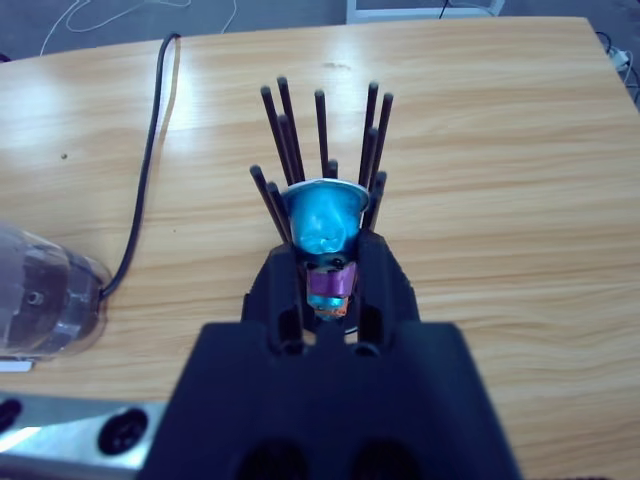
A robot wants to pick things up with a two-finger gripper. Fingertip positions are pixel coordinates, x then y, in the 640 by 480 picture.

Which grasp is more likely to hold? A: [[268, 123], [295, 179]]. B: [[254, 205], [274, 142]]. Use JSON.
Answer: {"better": "A", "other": "finger_hits_object"}

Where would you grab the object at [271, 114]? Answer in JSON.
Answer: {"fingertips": [[255, 163], [306, 137]]}

